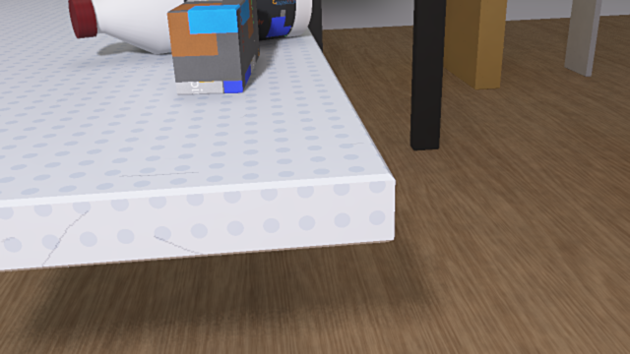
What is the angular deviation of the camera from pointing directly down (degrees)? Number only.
67

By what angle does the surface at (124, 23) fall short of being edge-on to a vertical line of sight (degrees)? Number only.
13

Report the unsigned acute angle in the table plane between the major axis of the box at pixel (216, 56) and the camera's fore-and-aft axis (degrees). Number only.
1

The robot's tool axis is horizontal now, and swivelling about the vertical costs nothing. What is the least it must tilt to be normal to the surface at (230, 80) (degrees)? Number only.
0

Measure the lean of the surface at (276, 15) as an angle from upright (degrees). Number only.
17

